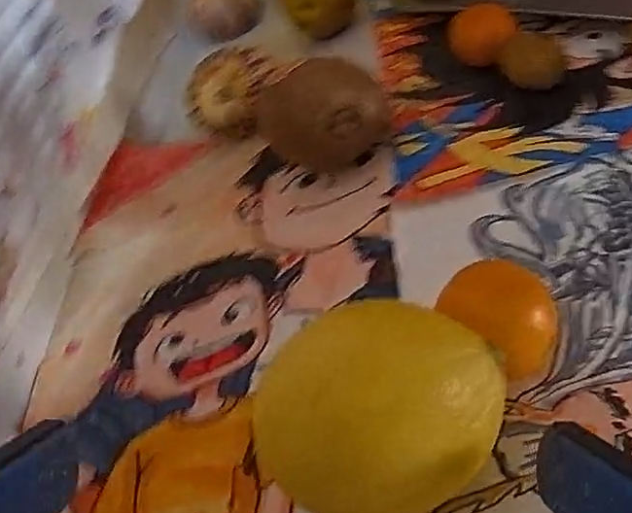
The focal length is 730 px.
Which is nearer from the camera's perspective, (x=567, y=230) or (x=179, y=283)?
(x=567, y=230)

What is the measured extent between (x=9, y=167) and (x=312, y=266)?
0.121 metres

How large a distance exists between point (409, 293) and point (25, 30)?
180 mm

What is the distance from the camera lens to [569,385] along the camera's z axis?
0.187 m

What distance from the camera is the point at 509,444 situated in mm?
182

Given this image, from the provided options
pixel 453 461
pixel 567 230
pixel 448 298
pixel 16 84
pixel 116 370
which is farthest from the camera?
pixel 116 370

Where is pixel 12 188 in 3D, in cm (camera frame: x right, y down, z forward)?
(-10.7, -2.4, 23.9)

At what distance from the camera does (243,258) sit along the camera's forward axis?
305mm

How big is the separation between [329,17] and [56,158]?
0.207m

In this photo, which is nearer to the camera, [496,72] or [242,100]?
[496,72]

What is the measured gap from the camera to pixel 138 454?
0.776 ft

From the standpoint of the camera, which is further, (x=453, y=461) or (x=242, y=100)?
(x=242, y=100)

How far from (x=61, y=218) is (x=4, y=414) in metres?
0.087

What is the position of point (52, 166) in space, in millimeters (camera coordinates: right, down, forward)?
(-107, -36, 279)

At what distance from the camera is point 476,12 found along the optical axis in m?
0.324

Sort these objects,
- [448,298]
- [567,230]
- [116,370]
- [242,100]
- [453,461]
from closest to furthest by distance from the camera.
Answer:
[453,461], [448,298], [567,230], [116,370], [242,100]

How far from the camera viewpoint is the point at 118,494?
226mm

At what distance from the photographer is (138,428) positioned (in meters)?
0.247

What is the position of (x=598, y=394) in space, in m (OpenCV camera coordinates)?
(0.076, 0.037, 0.181)

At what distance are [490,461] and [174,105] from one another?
34.6cm

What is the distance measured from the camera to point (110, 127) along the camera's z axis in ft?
1.222

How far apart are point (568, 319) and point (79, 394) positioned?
18.7 cm

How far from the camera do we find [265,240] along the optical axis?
1.011 feet
